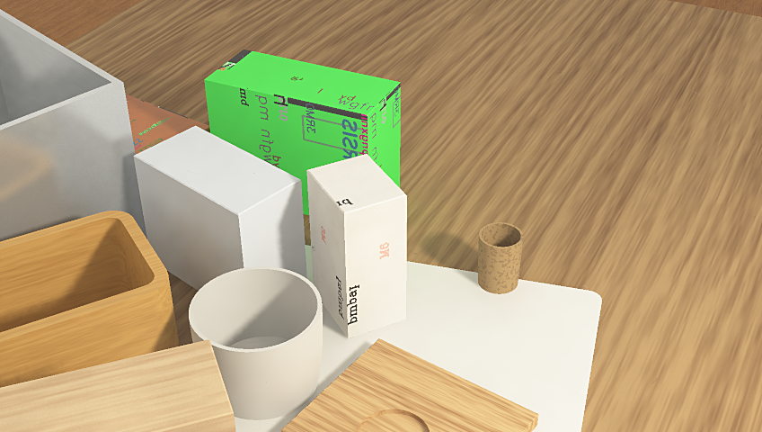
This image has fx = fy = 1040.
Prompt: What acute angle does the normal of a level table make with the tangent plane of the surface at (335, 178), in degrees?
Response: 90 deg

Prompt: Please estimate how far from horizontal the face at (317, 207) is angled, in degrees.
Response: 90 deg

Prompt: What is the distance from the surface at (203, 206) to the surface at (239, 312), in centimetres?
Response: 8 centimeters

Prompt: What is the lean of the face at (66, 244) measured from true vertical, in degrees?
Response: 0 deg

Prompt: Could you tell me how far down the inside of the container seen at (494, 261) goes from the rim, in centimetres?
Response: 3 centimeters

